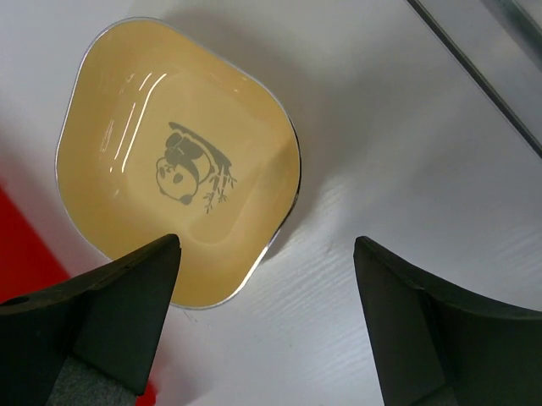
To reach the panda-printed yellow plate seen at (179,161), the hand has to go left.
The gap from the gripper tips to the red bin seen at (25,245) is around 225 mm.
